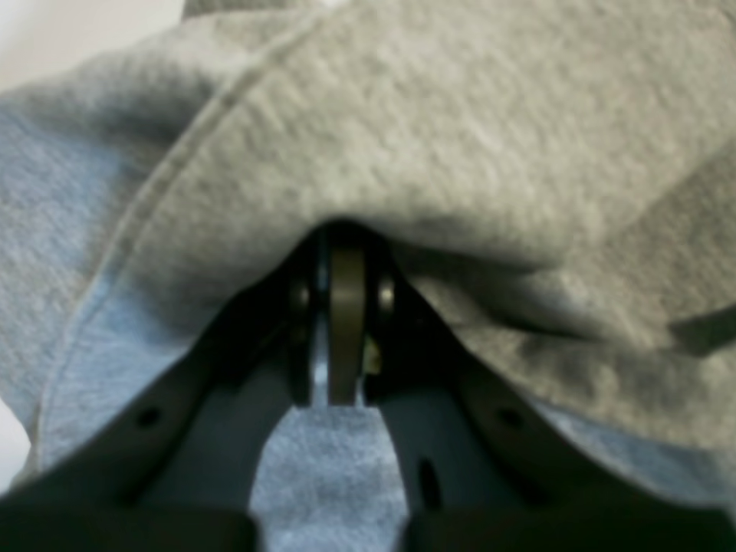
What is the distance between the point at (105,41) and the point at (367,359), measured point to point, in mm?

roughly 105 mm

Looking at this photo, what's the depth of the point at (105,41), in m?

roughly 0.102 m

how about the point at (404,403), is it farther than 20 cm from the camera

no

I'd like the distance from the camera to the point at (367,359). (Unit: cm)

roughly 9.4 cm

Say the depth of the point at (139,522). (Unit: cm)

roughly 3.9 cm

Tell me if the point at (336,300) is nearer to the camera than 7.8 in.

yes

